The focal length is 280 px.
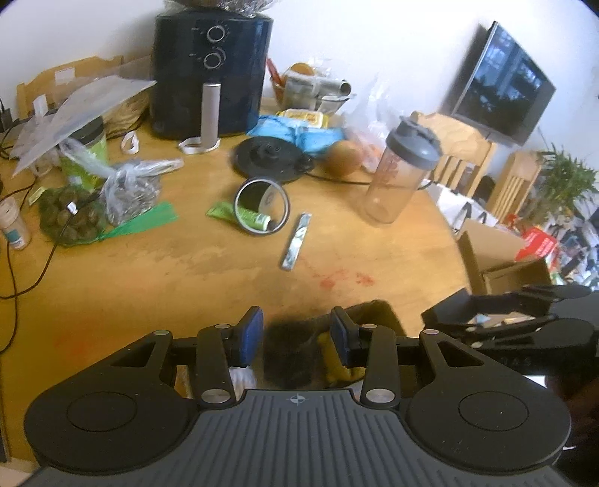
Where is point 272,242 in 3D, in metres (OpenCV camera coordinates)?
(-0.037, -0.012, 0.422)

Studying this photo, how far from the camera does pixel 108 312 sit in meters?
0.29

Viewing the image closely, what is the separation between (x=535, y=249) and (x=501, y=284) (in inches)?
10.80

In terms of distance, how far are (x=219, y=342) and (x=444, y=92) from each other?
1421 millimetres

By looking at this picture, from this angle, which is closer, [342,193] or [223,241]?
[223,241]

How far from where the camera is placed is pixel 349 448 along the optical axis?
4.4 centimetres

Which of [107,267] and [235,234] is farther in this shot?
[235,234]

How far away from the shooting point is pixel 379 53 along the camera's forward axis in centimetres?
81.8

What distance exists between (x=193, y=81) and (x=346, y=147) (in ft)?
1.09

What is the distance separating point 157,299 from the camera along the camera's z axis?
12.67 inches

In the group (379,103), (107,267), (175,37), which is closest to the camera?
(107,267)

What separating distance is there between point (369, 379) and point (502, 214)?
1.37 m

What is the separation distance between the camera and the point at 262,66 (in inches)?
19.20

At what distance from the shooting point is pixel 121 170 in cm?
37.4

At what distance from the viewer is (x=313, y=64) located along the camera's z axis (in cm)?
69.2

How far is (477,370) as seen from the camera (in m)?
0.06

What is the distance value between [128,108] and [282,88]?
1.329ft

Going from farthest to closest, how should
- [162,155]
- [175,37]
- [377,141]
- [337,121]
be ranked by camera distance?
[337,121]
[377,141]
[162,155]
[175,37]

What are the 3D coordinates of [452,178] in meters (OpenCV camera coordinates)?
(0.534, -0.250, 0.836)

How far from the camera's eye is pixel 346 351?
10.1cm

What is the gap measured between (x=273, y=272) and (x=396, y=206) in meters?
0.24

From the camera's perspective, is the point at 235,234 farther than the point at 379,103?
No

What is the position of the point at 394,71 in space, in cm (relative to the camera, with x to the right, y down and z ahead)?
(38.9, -71.4, 89.7)
